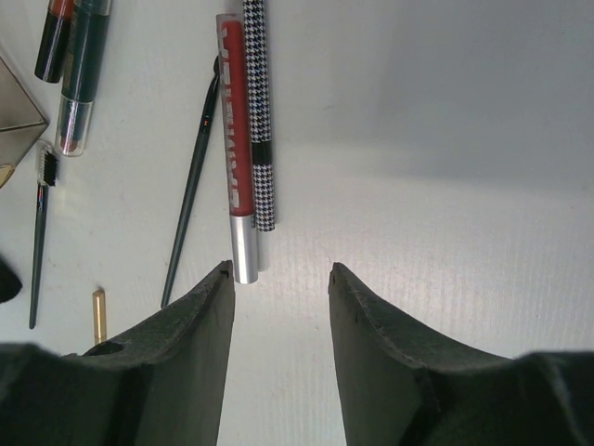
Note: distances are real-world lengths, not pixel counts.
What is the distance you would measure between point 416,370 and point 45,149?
28.2cm

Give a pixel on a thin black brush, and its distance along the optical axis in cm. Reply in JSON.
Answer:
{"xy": [190, 200], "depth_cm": 22.4}

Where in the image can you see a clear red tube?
(237,167)

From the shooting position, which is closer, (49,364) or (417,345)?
(49,364)

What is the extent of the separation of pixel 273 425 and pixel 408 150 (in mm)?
198

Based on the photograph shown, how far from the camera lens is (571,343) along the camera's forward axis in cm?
17.5

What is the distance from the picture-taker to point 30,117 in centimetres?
24.1

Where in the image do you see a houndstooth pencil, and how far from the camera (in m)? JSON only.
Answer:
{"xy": [259, 111], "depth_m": 0.185}

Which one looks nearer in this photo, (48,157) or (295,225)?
(295,225)

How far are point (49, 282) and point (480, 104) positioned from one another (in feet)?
1.046

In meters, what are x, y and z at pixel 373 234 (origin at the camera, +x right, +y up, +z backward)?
(0.036, -0.006, -0.192)

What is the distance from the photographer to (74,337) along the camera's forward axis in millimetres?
319

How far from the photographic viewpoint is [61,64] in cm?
22.1

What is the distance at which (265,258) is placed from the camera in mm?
221

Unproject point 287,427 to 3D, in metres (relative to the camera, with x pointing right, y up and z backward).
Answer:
(-0.006, -0.133, -0.259)

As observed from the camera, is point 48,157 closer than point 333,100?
No

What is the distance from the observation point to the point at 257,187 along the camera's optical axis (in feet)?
0.648

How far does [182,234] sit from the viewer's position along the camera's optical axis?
23.5 cm

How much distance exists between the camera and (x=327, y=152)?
187 millimetres

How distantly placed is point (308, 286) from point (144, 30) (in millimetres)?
158
